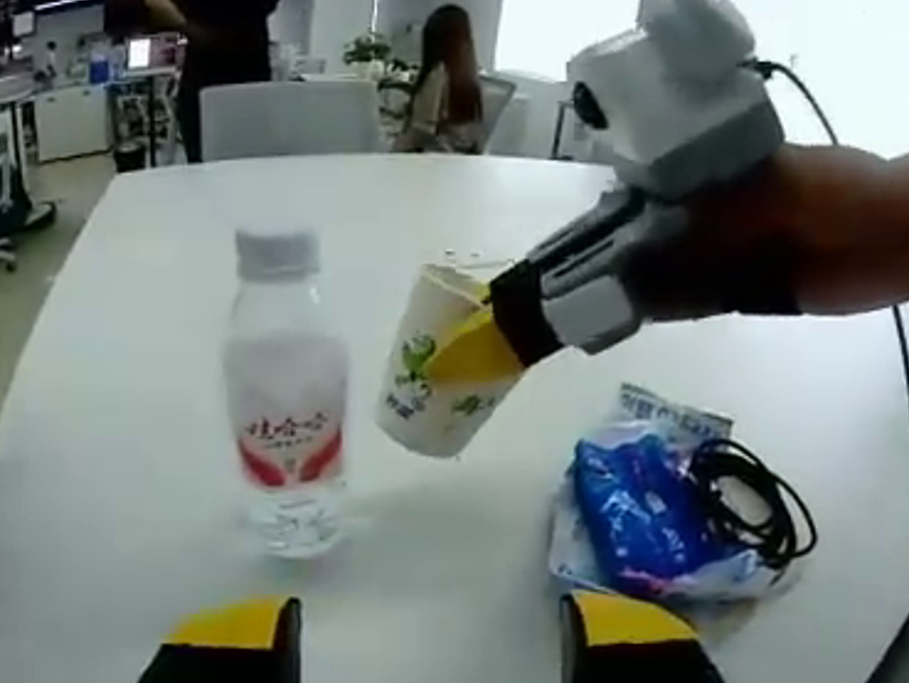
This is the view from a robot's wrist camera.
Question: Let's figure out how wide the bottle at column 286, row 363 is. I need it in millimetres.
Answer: 49 millimetres

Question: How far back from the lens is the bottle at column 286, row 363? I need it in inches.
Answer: 7.7 inches

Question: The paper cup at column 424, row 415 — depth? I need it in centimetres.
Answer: 24.8 centimetres

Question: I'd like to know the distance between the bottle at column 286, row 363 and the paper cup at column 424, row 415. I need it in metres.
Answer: 0.079 metres

